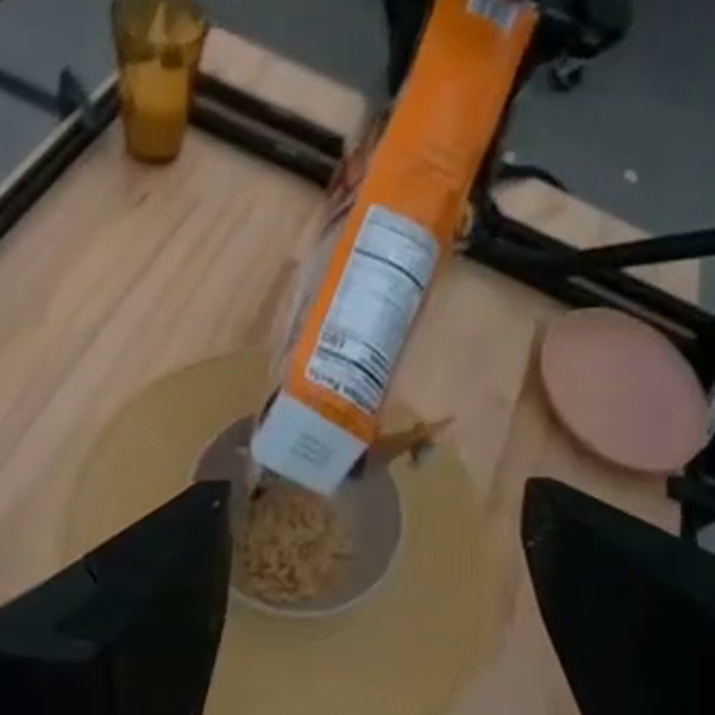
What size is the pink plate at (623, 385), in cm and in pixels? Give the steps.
True span ≈ 20.4 cm
Edge pixels: (554, 321), (691, 458)
Span in pixels = √((691 − 554)² + (458 − 321)²) = 194 px
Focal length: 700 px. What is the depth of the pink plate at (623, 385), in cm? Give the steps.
Depth = focal length × true span ÷ span in pixels = 700 × 20.4 ÷ 194 = 73.6 cm
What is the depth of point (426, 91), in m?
0.388
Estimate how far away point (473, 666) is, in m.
0.574
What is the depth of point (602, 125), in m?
2.544
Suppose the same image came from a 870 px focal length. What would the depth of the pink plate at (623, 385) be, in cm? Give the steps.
Depth = focal length × true span ÷ span in pixels = 870 × 20.4 ÷ 194 = 91.5 cm
